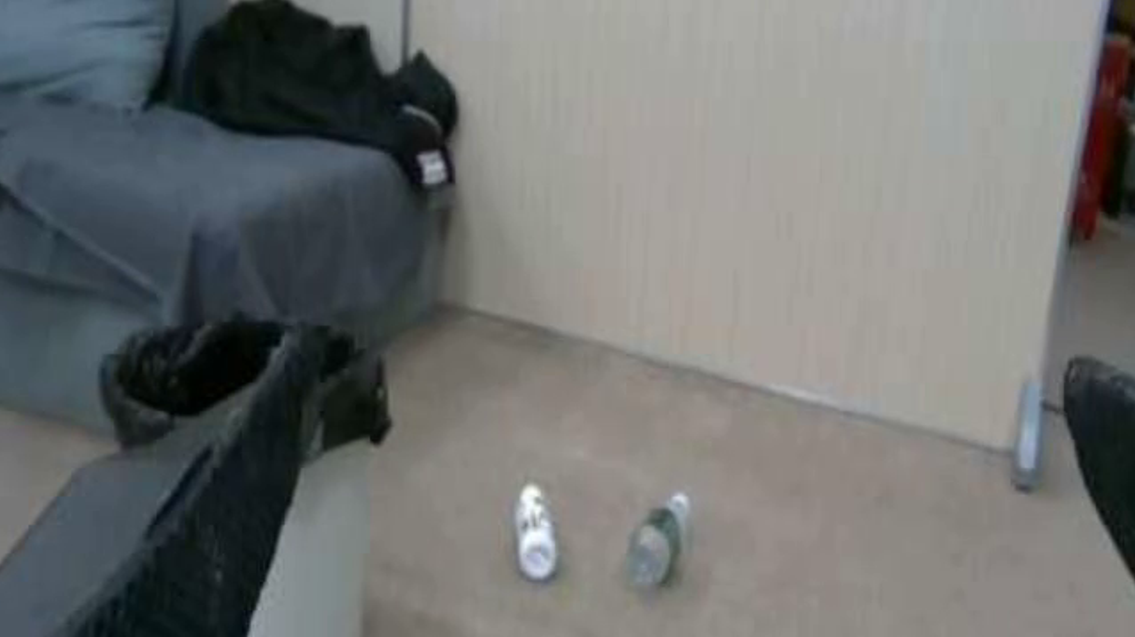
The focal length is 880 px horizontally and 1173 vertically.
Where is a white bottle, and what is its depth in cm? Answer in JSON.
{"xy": [534, 527], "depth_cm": 112.4}
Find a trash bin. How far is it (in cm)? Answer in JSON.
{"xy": [166, 376], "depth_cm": 86.3}
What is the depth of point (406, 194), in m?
1.66
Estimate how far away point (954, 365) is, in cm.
162.5
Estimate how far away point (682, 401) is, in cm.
166.1
